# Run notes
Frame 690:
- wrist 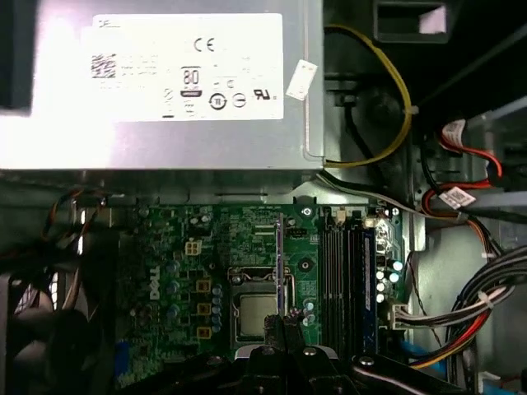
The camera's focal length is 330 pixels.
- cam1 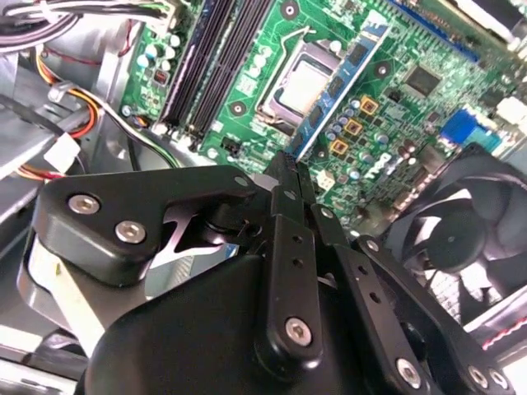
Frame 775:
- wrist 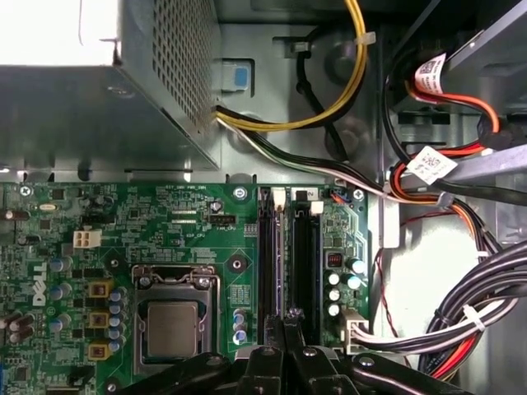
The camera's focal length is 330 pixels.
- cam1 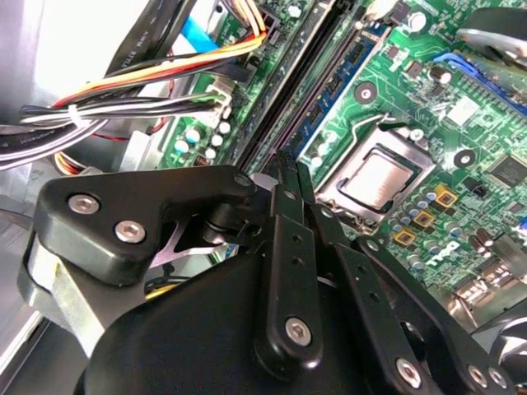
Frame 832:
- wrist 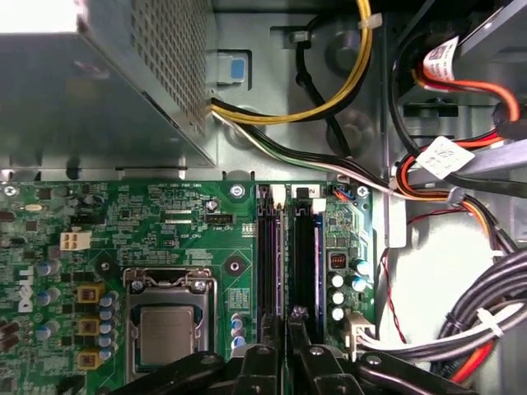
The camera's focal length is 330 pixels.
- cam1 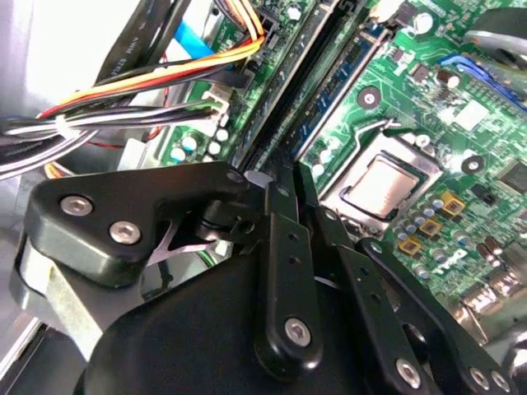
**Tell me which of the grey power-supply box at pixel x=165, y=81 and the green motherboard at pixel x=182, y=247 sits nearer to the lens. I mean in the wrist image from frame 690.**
grey power-supply box

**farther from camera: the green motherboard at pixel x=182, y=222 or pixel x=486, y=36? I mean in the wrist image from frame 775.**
green motherboard at pixel x=182, y=222

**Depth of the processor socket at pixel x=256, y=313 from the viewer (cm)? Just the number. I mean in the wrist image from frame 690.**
25.6

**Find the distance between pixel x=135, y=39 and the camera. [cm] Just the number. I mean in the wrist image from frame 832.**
7.1

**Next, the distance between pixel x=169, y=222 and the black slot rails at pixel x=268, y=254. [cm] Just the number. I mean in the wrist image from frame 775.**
6.4

